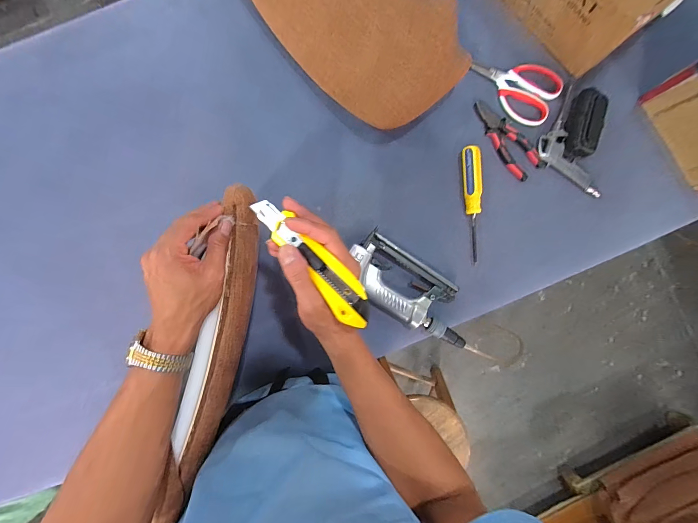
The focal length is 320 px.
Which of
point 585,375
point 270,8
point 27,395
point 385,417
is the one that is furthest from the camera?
point 585,375

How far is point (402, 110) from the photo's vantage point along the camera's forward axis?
507 mm

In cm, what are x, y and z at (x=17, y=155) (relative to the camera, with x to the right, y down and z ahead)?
(-58.8, -18.8, 57.2)

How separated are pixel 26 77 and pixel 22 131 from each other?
3.64 inches

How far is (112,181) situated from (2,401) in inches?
17.68

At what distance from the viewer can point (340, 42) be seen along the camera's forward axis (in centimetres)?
50.9

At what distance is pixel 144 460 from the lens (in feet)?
0.967

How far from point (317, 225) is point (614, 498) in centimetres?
139.7

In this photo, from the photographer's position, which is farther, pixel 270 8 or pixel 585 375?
pixel 585 375

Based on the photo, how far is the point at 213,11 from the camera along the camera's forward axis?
1.842 feet

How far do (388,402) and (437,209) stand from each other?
356 millimetres

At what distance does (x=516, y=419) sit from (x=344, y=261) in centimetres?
135.9

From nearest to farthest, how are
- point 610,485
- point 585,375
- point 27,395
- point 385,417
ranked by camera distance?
point 385,417
point 27,395
point 610,485
point 585,375

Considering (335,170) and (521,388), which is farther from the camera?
(521,388)

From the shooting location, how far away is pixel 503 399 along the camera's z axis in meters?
1.303

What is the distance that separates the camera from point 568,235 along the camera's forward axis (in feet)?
1.894

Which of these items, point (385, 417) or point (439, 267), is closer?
point (385, 417)

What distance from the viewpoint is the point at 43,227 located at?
593 millimetres

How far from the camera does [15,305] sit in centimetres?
59.3

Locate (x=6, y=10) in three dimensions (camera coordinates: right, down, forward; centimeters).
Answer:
(-140.8, -103.1, 132.1)

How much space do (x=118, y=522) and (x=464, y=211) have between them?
57.9 cm

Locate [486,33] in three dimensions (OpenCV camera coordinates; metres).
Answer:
(0.241, -0.402, 0.567)

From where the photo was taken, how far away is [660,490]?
0.962 metres
